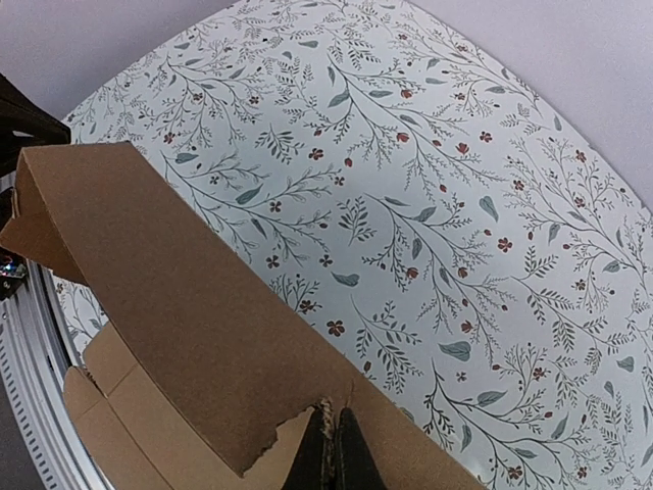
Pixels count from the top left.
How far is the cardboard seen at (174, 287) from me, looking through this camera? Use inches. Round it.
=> I'd say 4 in.
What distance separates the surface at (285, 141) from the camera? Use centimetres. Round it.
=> Maybe 41 cm.
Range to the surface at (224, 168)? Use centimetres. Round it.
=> Maybe 40 cm.
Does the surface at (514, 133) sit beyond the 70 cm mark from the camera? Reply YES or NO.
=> NO
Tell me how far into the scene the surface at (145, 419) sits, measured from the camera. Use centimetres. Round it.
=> 20 cm from the camera.
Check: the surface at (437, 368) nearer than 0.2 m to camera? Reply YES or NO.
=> NO
